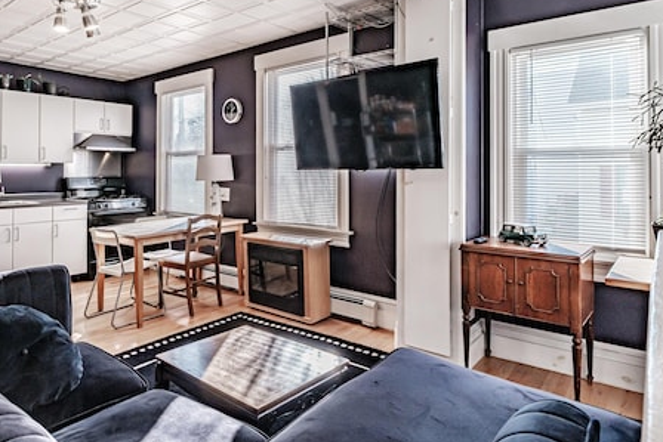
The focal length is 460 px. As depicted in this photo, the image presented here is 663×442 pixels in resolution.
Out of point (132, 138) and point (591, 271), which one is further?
point (132, 138)

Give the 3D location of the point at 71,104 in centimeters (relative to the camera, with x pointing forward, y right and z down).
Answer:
(520, -315, -142)

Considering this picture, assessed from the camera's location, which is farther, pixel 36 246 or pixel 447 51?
pixel 36 246

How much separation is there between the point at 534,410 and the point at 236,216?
13.5 ft

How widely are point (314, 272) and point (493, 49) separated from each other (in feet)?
7.13

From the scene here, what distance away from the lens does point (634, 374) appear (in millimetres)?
2983

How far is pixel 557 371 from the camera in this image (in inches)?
125

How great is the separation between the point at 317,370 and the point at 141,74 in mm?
4965

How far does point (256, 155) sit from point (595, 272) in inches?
119

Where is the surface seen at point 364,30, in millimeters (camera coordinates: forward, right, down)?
(3821, 267, -1604)

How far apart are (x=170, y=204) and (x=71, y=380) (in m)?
4.21

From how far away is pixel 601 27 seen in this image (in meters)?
2.93

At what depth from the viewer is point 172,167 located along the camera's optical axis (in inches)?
219

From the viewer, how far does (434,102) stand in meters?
2.87

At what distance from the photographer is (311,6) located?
3512 mm

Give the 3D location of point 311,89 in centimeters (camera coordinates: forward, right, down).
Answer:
(343, -16, -100)

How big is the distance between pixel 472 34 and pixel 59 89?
15.8 feet

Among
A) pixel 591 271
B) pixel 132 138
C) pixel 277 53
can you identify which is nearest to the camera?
pixel 591 271

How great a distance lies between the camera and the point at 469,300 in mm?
2965

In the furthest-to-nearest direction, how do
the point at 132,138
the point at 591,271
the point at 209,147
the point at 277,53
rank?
1. the point at 132,138
2. the point at 209,147
3. the point at 277,53
4. the point at 591,271

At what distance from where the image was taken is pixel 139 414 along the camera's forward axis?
1.50 metres

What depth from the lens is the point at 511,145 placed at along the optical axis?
3328 millimetres

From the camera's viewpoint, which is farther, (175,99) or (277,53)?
(175,99)
